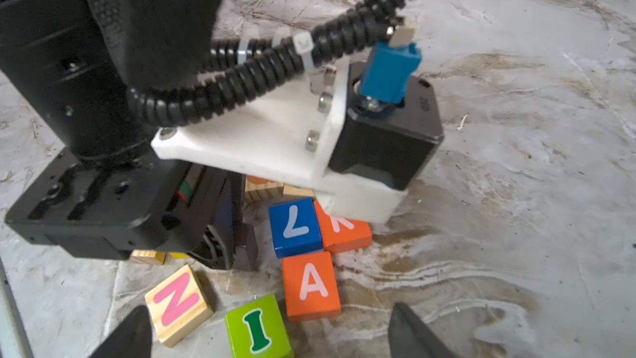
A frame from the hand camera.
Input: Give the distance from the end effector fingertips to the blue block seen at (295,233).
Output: 0.105 m
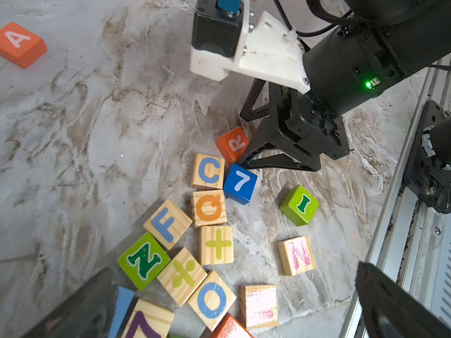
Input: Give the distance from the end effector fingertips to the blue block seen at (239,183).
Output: 0.146 m
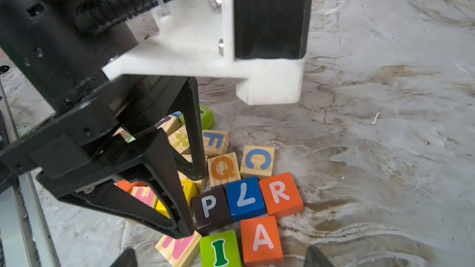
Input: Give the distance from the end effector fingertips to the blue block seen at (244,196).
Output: 0.119 m
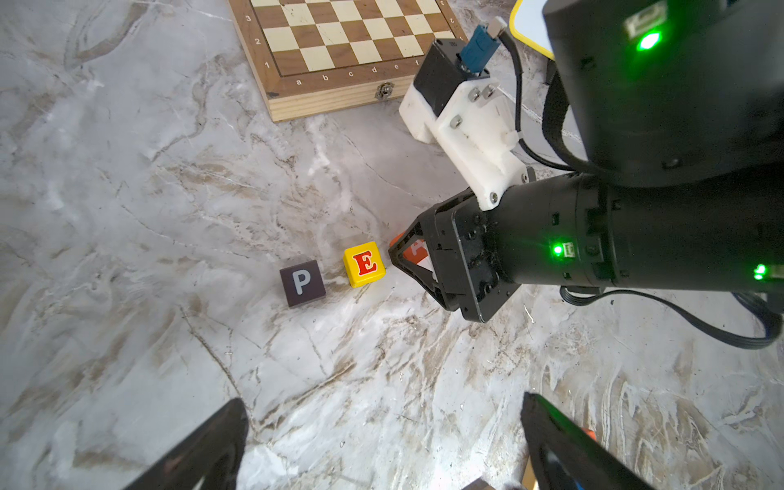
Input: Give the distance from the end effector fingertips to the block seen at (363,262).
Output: 0.143 m
